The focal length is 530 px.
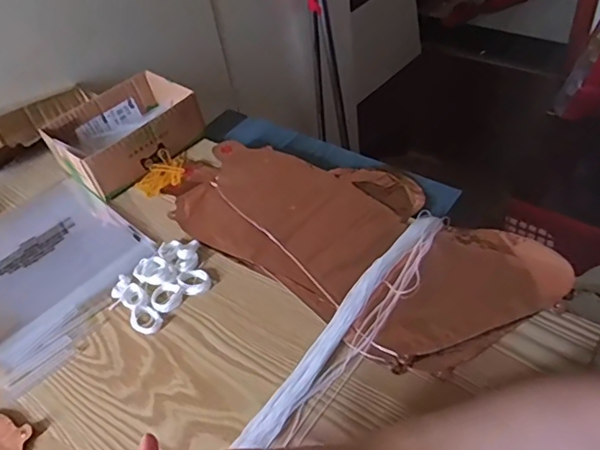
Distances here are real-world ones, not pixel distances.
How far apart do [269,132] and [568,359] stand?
1.631ft

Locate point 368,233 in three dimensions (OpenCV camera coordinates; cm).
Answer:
(8.0, 1.0, 62.5)

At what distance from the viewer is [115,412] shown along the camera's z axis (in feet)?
1.634

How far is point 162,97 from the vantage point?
0.817 m

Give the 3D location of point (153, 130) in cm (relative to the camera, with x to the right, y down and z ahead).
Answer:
(-19.8, -12.8, 71.6)

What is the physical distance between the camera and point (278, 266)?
0.594 m

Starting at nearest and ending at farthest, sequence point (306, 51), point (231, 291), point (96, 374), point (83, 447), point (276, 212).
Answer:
point (83, 447), point (96, 374), point (231, 291), point (276, 212), point (306, 51)

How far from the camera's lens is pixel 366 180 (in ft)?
2.284

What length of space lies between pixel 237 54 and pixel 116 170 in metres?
0.854

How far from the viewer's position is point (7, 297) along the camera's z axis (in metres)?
0.611

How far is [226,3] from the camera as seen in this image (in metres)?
1.369

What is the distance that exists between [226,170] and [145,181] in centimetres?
11.8

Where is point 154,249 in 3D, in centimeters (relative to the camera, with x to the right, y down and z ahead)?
(-17.4, 2.9, 63.4)

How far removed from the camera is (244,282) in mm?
589

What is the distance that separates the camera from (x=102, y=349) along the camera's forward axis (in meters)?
0.547

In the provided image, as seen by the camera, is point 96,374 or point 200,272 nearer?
point 96,374

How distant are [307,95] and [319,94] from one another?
1.47 inches

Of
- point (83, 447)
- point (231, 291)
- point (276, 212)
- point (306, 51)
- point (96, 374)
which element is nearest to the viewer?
point (83, 447)

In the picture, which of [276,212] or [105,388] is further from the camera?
[276,212]

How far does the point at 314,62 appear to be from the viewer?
140.8 cm

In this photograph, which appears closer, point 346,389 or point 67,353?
point 346,389

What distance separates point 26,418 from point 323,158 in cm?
47.6
